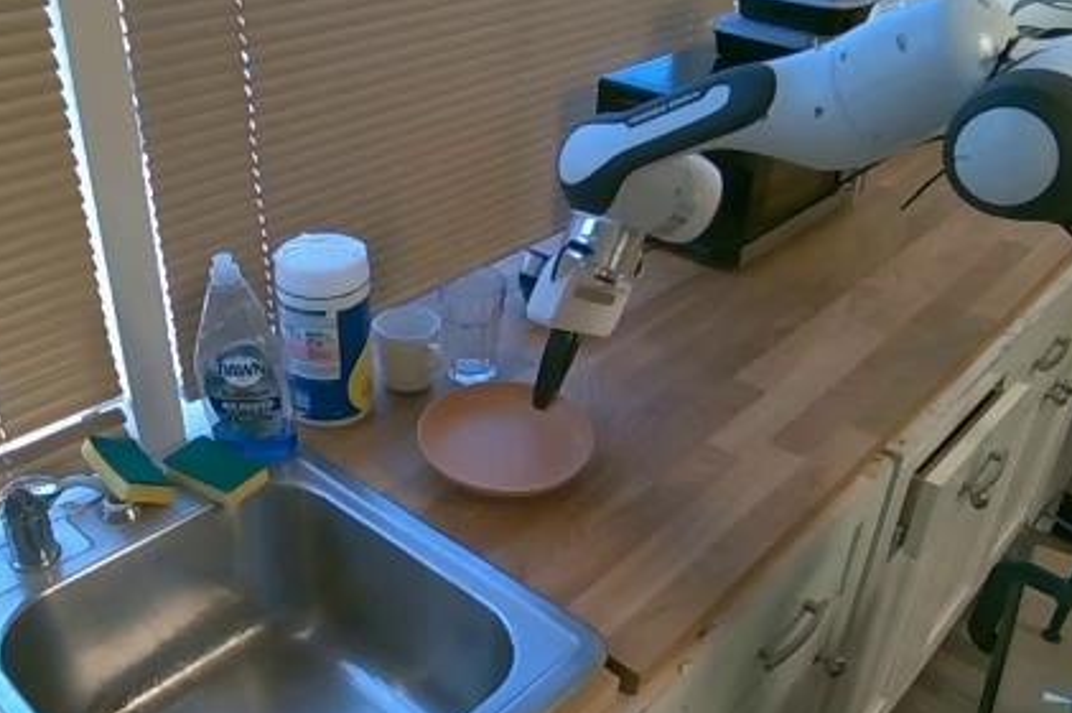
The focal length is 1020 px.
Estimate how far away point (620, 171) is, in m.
0.980
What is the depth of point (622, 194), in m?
1.005
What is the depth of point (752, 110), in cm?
87.2
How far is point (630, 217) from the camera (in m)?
1.034
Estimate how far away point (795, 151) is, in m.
0.884
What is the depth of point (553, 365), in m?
1.174
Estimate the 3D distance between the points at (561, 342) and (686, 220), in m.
0.204
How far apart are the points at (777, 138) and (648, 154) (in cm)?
12.0
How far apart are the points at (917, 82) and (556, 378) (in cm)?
51.1
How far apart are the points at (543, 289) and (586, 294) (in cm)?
7.8
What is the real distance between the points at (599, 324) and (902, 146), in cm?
43.4
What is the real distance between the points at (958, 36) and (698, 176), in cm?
30.9
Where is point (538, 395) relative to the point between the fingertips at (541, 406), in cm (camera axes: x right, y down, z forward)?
-0.4, -1.2, -0.8
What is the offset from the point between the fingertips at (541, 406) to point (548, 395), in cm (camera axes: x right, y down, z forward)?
0.7, -1.3, -1.5
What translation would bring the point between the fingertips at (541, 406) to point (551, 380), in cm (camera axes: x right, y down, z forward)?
0.9, -3.0, -2.0
